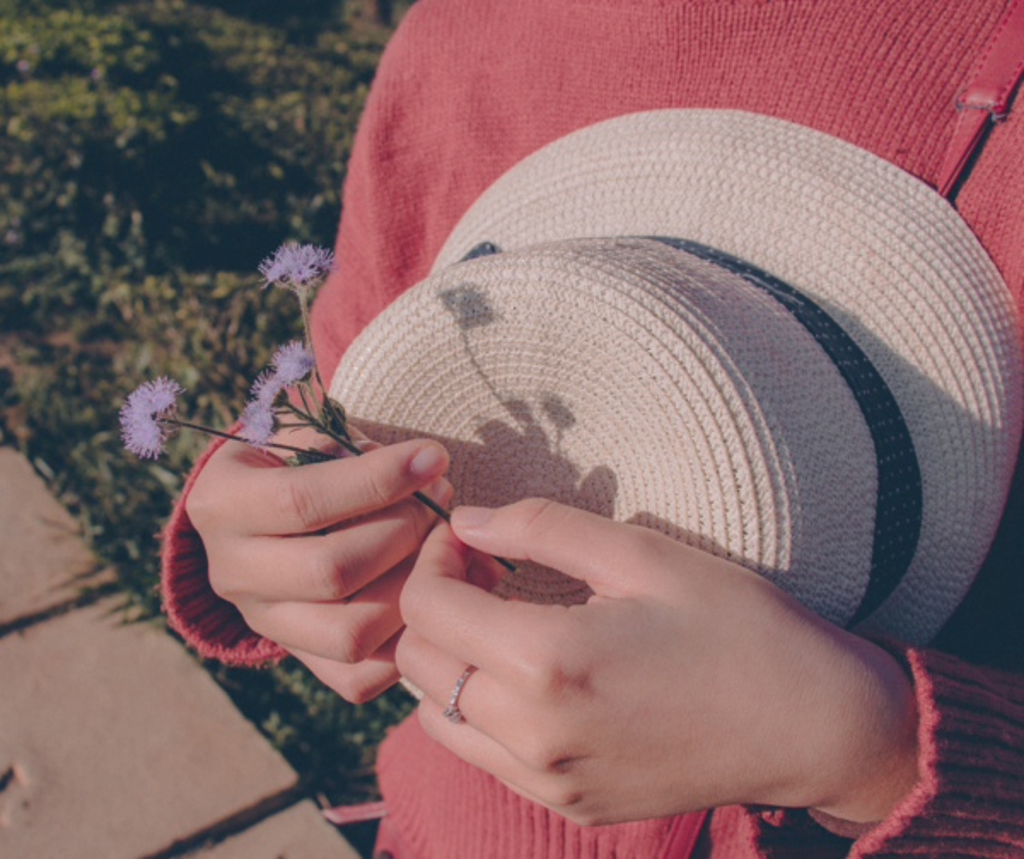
Depth to the flower cluster seen at [268, 385], please. Use a full sentence. Along the camera's viewing axis, the flower cluster seen at [268, 385] is 28.5 centimetres out.
How far is the black ribbon band seen at [872, 410] from the flower cluster seen at [268, 385]? Use a full sentence. A straight line from the black ribbon band seen at [872, 410] to the flower cluster seen at [268, 385] would be 22.8 centimetres long.
Where along the depth axis is pixel [833, 9], counting from the camera? Use a full sentence. The depth of pixel [833, 9] is 33.9 centimetres.
distance from pixel [833, 9] to pixel [678, 67]? Use a full sentence. Pixel [678, 67] lies at a distance from pixel [833, 9] of about 6.7 centimetres.
Could you check if the black ribbon band is closer to the camera than 50 centimetres? Yes.
Need depth of pixel [724, 675] from the camera. Use a full sentence. Pixel [724, 675] lies at roughly 27.4 centimetres from the camera.
